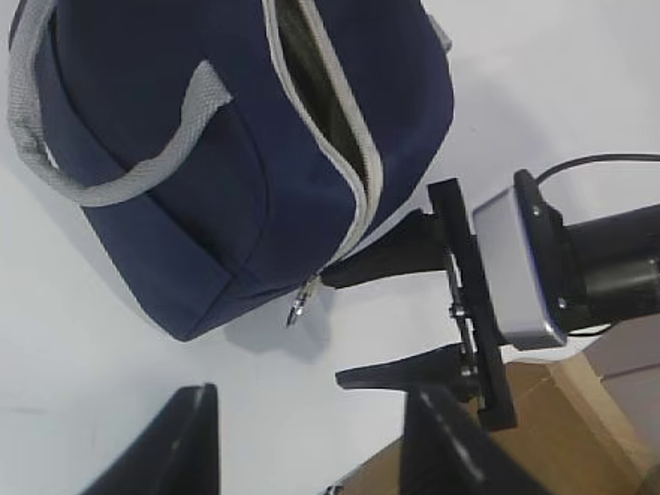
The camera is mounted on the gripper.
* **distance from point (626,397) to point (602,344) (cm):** 12.2
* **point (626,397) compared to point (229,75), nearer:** point (229,75)
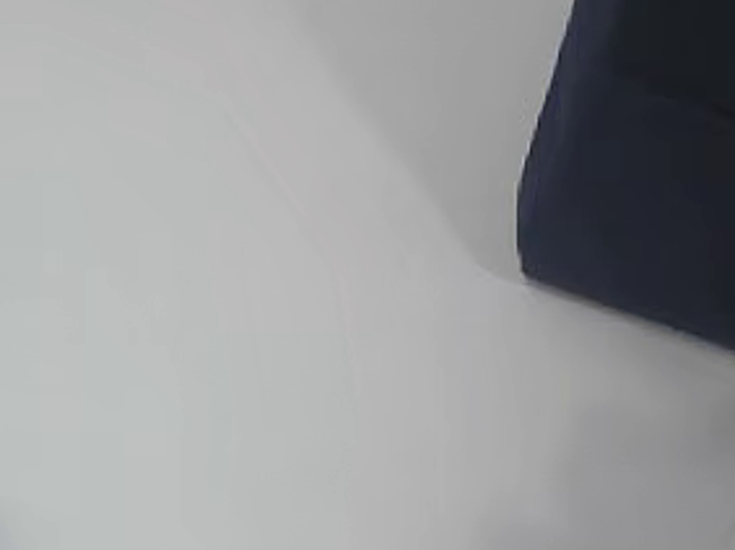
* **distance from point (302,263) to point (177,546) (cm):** 11.0
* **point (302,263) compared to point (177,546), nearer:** point (177,546)
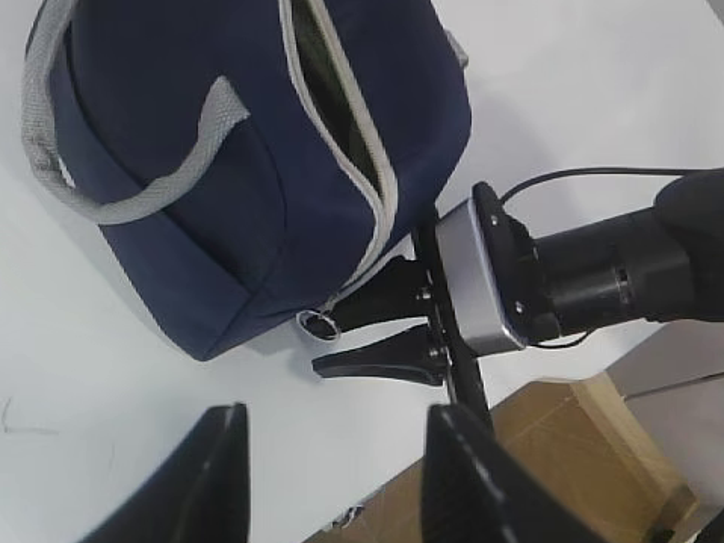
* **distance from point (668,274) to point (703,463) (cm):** 129.4
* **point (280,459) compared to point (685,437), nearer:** point (280,459)
